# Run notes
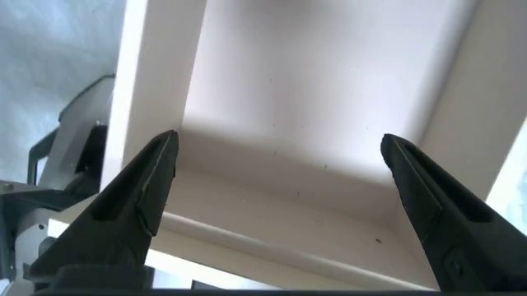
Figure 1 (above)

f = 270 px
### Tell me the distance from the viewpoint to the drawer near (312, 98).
14.4 in

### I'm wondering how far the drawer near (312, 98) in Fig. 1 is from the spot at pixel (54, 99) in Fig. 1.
33.7 in

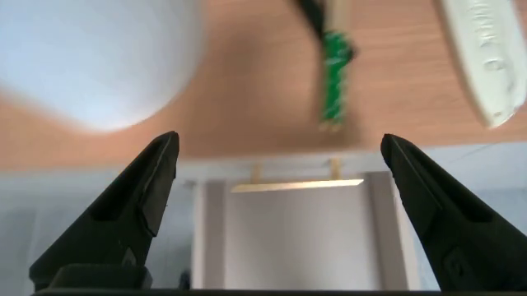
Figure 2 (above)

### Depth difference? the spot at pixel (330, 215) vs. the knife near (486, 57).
14.6 in

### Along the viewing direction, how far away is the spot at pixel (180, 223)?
40.5 in

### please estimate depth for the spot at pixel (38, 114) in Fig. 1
33.1 in

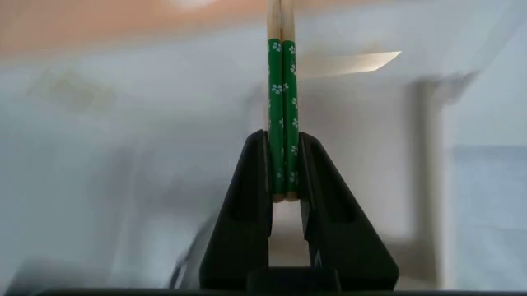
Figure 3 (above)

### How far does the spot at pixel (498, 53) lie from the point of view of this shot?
16.8 in

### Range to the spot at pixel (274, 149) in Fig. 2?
8.9 in

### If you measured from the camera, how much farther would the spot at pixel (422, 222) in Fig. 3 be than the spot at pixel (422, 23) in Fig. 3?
7.5 in

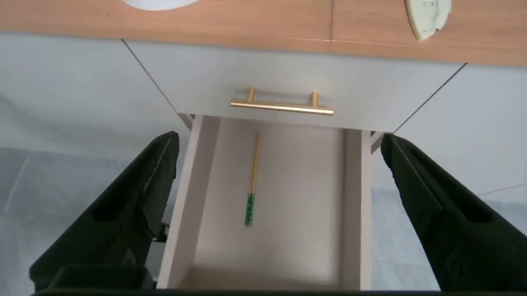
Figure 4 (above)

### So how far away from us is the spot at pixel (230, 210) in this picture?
24.8 in

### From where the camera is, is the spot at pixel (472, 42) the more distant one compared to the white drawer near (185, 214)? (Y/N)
N

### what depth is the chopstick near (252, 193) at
25.2 in

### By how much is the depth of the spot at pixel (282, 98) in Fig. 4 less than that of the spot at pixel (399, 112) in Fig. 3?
6.4 in

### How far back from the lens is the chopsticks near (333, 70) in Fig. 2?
8.7 in

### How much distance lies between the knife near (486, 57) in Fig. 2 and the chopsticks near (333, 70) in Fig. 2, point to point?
4.8 in

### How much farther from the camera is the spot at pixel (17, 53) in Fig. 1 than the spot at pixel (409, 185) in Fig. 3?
8.7 in

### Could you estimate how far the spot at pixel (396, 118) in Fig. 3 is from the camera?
24.1 in

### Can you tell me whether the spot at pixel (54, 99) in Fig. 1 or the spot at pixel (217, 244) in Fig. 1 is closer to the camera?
The spot at pixel (217, 244) in Fig. 1

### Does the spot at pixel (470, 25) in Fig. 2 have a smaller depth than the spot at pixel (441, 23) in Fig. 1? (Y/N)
Y

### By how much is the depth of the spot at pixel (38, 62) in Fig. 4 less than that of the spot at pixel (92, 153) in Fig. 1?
6.2 in

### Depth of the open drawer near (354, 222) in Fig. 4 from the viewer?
21.0 in

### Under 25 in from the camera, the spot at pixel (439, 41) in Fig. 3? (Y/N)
Y

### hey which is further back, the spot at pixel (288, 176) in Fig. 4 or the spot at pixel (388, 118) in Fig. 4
The spot at pixel (288, 176) in Fig. 4

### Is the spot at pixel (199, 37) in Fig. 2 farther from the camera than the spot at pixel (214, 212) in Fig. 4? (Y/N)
N

